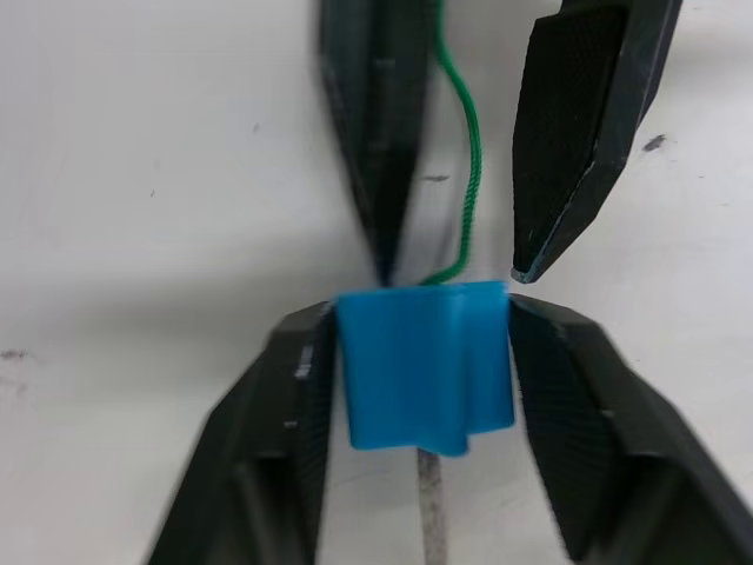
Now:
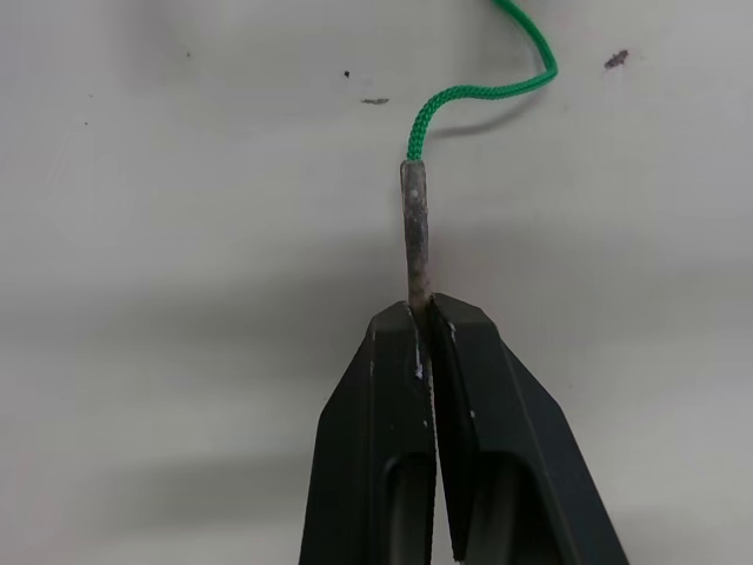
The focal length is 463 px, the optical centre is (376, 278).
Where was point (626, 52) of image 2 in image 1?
[662, 137]
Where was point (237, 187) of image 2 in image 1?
[304, 259]
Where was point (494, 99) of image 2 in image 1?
hidden
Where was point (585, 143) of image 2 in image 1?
[625, 221]
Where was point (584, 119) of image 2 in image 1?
[624, 199]
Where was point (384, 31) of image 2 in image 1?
[444, 109]
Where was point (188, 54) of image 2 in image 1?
[257, 126]
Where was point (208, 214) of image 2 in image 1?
[276, 285]
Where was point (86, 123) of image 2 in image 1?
[155, 191]
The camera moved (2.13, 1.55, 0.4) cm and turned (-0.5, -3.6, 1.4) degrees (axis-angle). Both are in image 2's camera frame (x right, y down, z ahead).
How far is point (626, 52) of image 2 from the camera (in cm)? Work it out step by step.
Same point in image 1: (662, 137)
Lens distortion: small
With the camera's turn undone = (662, 137) rotated by (0.5, 3.6, -1.4) degrees = (701, 119)
Parallax in x = 701 − 626 = 75 px
Pixels from centre = 701 − 376 = 325 px
Depth = (focal length × move right − pixels from centre × move ahead) ÷ parallax = (463 × 2.13 − 325 × 0.4) ÷ 75 = (986.19 − 130) ÷ 75 = 856.19 ÷ 75 = 11.4 cm
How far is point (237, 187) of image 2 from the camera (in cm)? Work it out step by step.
Same point in image 1: (304, 259)
Lens distortion: small
With the camera's turn undone = (304, 259) rotated by (0.5, 3.6, -1.4) degrees = (333, 257)
Parallax in x = 333 − 237 = 96 px
Pixels from centre = 333 − 376 = -43 px
Depth = (focal length × move right − pixels from centre × move ahead) ÷ parallax = (463 × 2.13 − (-43) × 0.4) ÷ 96 = (986.19 − (-17.2)) ÷ 96 = 1003.39 ÷ 96 = 10.5 cm
